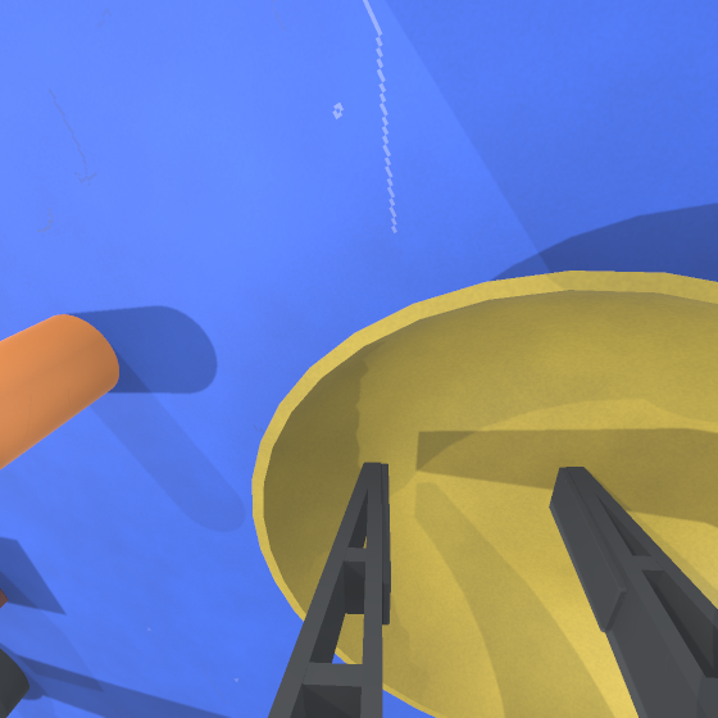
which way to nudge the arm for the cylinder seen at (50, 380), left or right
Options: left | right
left
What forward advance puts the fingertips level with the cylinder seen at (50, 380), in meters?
0.015 m
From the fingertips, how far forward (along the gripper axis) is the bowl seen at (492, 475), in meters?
0.006 m
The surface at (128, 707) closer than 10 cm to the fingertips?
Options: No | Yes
No
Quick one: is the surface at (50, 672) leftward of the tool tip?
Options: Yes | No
Yes
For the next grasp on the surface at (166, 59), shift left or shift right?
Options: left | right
left
